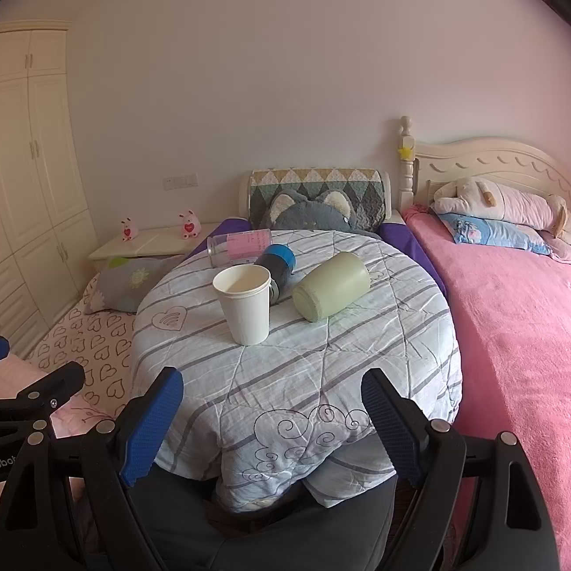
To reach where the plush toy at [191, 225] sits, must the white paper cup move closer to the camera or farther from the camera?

farther

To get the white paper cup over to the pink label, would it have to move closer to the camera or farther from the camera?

farther

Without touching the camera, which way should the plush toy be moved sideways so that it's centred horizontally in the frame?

right

